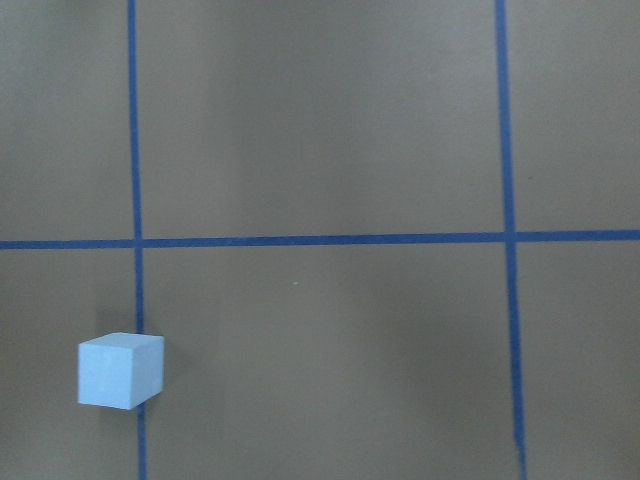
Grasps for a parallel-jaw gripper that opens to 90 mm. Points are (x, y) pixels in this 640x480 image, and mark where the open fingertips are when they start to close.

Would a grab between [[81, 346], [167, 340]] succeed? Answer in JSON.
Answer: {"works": true}

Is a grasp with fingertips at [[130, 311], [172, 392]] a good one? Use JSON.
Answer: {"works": false, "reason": "slips"}

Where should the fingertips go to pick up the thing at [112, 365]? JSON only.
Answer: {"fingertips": [[124, 320], [140, 415]]}

